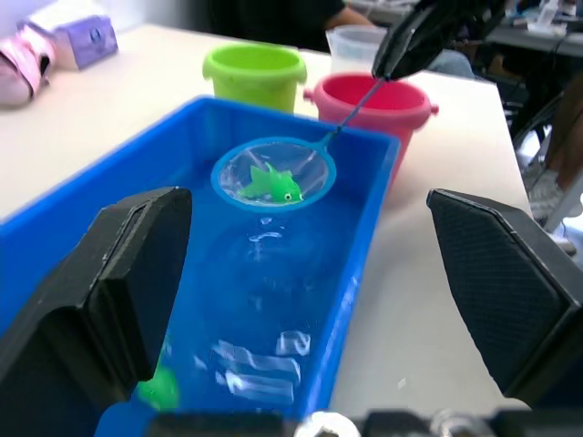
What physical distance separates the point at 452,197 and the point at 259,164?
17.2 centimetres

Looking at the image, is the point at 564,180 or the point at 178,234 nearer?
the point at 178,234

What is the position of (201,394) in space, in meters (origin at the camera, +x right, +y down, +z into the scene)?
(-0.048, 0.096, 0.194)

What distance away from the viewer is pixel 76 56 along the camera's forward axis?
576 millimetres

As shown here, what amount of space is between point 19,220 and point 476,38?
329 mm

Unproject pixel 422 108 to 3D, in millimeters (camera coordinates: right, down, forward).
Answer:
(105, -87, 282)

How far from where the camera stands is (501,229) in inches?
2.69

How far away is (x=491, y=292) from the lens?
0.233 ft

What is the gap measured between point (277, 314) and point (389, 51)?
222 mm

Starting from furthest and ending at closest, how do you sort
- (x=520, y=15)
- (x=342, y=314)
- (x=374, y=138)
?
(x=520, y=15) > (x=374, y=138) > (x=342, y=314)

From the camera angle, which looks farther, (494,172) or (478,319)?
(494,172)

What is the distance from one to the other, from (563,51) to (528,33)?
105mm

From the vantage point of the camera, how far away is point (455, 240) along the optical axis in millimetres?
85

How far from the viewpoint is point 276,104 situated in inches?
14.86

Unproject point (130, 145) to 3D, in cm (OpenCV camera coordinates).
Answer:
(-12.1, -5.6, 27.1)

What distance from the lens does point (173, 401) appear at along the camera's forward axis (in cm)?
18.7

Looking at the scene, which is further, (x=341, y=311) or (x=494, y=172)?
(x=494, y=172)

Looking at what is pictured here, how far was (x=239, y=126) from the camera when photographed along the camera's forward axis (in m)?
0.33

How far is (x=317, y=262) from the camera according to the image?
267mm

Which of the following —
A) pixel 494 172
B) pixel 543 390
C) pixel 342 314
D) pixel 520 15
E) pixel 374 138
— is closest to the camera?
pixel 543 390

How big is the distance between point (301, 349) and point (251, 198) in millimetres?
98

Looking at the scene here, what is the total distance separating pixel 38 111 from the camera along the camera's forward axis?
47.6 cm

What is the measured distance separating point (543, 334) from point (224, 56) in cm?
42.9
